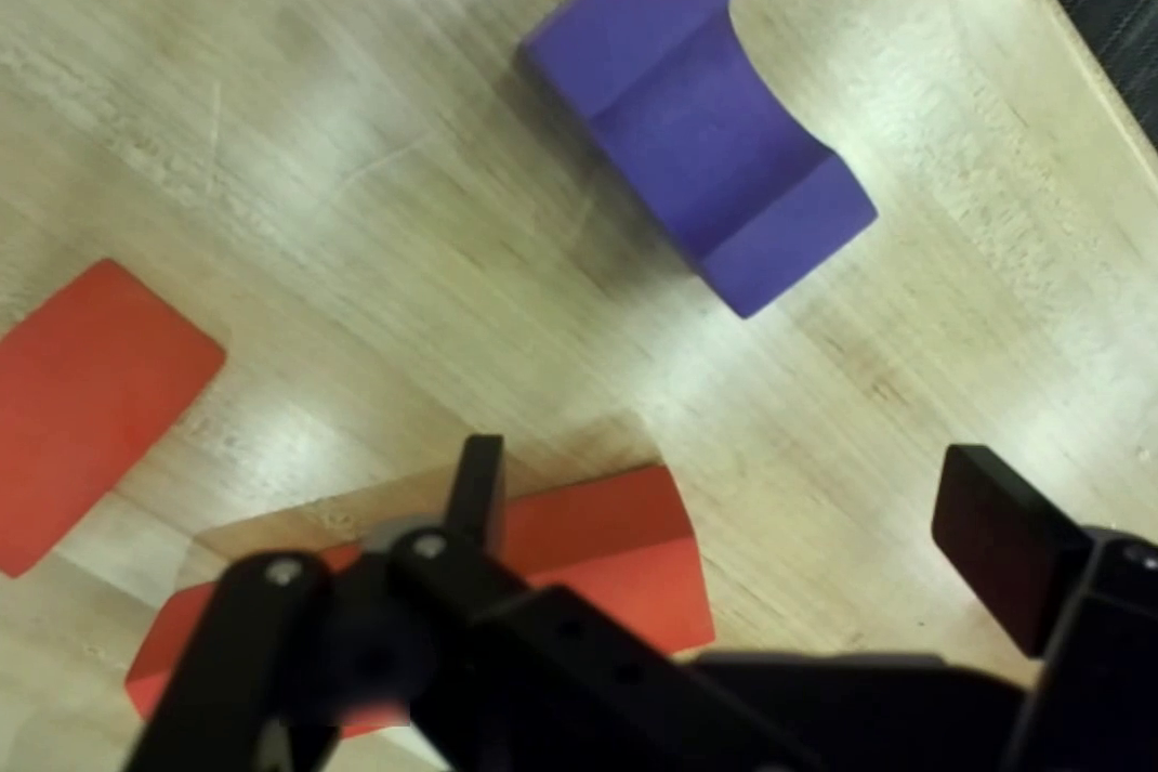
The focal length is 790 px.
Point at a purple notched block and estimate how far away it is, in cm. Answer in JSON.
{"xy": [708, 145], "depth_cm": 17.8}
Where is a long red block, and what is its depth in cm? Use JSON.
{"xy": [633, 578], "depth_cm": 19.8}
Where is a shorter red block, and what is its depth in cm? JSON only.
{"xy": [53, 426], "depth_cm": 17.3}
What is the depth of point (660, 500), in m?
0.214
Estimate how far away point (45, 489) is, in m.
0.177
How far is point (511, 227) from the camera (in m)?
0.201
